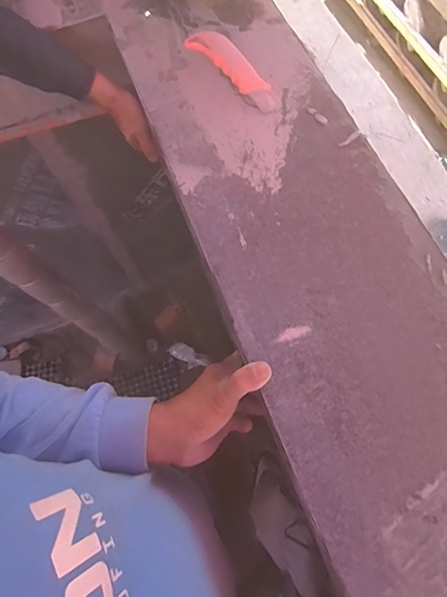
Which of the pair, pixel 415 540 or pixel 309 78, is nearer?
pixel 415 540

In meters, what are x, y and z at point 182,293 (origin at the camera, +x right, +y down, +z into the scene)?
(-0.154, -0.025, 1.510)

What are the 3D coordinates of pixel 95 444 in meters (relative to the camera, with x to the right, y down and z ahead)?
(-0.114, 0.127, 0.370)

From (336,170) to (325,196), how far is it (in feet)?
0.12

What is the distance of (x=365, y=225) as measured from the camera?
412 millimetres

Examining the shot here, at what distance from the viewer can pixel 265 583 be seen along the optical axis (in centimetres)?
128.5

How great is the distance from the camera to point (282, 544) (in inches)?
46.45

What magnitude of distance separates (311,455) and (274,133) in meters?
0.34

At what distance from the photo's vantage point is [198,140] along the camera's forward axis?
45.9 centimetres

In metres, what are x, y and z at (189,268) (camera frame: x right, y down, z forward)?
(-0.123, -0.117, 1.476)

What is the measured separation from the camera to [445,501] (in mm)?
336

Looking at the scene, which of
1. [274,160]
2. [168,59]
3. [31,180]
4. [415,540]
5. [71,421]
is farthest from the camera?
[31,180]

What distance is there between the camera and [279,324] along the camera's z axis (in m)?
0.39

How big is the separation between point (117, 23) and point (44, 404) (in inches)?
20.08

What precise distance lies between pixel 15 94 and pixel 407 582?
0.81 m

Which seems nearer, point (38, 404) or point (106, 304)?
point (38, 404)

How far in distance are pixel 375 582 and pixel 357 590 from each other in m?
0.01

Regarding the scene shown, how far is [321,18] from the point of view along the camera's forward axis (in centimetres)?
113.5

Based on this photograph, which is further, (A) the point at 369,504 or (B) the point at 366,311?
(B) the point at 366,311

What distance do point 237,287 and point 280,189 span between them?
0.12 m

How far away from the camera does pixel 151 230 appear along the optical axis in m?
1.13

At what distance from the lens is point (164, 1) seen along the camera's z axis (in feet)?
1.78

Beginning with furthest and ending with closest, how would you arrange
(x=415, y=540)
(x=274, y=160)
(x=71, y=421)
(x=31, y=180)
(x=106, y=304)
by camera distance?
1. (x=106, y=304)
2. (x=31, y=180)
3. (x=274, y=160)
4. (x=71, y=421)
5. (x=415, y=540)
